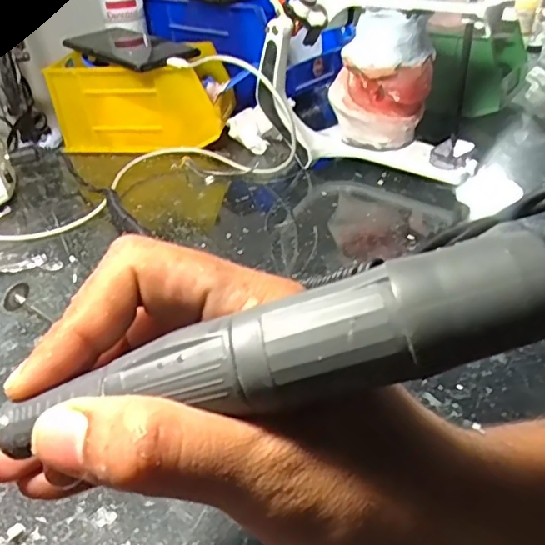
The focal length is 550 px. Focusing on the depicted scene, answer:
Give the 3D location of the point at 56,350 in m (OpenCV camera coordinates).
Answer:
(-0.057, 0.021, 0.146)

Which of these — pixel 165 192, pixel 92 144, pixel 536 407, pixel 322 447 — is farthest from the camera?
pixel 92 144

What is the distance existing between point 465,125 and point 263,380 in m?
0.59

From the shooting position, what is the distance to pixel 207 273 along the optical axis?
153 mm

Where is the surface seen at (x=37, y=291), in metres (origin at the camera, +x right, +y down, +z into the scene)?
(-0.163, 0.013, 0.385)

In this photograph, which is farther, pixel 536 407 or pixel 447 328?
pixel 536 407

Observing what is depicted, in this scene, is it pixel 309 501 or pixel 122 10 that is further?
pixel 122 10

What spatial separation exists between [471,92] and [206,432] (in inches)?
22.51

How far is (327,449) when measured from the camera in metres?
0.14

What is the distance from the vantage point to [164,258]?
15.1 centimetres

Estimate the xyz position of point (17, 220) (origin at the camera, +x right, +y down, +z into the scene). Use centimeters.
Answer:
(-22.0, -4.5, 47.6)

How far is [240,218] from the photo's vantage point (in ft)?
1.49

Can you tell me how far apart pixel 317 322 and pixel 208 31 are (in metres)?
0.59

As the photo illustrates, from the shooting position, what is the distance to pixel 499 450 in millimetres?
169

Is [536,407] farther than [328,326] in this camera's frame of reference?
Yes

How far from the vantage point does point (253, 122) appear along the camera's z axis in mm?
561

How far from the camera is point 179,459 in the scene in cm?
12.0

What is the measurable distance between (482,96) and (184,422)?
0.58m

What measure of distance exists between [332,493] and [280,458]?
17 millimetres

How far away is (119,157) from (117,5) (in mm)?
193

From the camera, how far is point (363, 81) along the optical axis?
472mm

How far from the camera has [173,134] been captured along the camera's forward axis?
564 millimetres

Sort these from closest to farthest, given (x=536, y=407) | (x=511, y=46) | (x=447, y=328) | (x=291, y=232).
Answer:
(x=447, y=328), (x=536, y=407), (x=291, y=232), (x=511, y=46)
